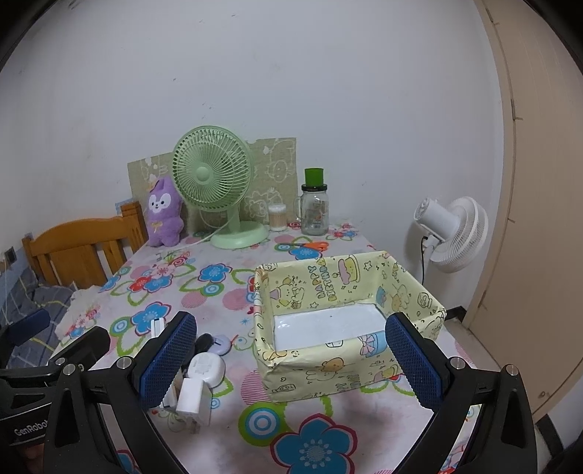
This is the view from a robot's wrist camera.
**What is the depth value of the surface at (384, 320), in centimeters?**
The depth is 31 centimeters.

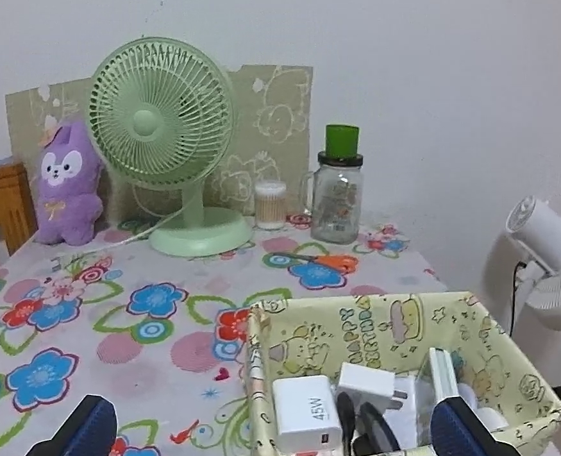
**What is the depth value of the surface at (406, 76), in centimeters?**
The depth is 68 centimeters.

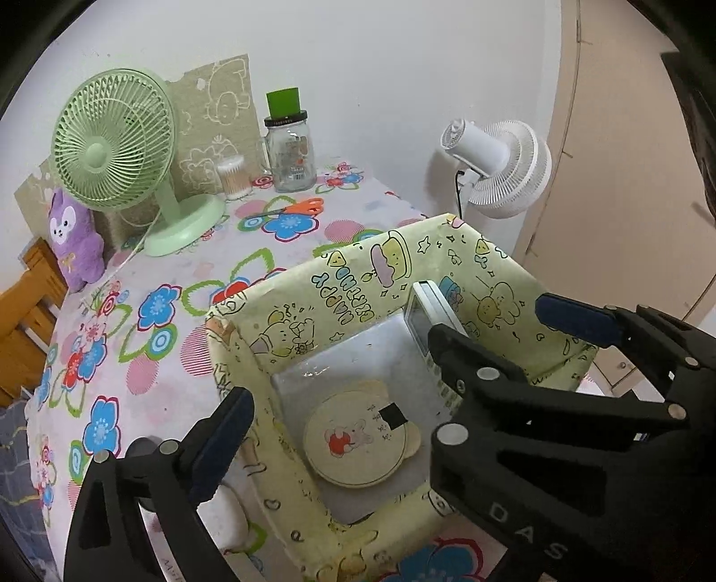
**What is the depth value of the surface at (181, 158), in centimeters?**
The depth is 39 centimeters.

